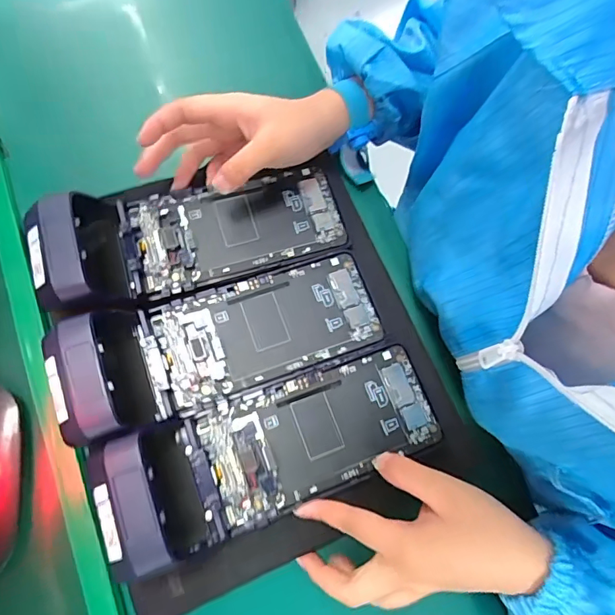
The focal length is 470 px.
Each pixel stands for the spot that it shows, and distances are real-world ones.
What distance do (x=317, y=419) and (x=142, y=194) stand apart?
21.7cm

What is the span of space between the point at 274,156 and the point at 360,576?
0.278m

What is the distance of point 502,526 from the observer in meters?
0.263

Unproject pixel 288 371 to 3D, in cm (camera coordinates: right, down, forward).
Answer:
(-1.3, 4.5, 33.1)

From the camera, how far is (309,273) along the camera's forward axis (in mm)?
353

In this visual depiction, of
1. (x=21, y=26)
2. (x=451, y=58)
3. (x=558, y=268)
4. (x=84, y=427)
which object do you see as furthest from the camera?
(x=21, y=26)

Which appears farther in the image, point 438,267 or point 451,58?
point 438,267

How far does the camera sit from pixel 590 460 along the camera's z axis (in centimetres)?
22.9

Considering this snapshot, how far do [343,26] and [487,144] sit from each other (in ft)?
0.645

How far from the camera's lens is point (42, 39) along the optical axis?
53.8cm

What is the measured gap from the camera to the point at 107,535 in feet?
0.868

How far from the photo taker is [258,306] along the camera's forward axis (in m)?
0.343

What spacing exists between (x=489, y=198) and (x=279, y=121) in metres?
0.151

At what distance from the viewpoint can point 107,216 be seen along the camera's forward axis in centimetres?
36.9

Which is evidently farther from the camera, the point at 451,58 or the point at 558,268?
the point at 451,58

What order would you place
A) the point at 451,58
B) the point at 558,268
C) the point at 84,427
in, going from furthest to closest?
1. the point at 84,427
2. the point at 451,58
3. the point at 558,268

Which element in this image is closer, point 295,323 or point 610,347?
point 610,347

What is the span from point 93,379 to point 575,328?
0.885 feet

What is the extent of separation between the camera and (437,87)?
0.875 ft

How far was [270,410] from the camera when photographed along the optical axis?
12.64 inches

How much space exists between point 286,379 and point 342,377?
40 millimetres

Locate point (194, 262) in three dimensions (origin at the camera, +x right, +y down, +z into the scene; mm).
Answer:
(-84, -34, 348)

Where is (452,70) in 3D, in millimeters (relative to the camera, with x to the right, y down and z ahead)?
(77, -126, 249)
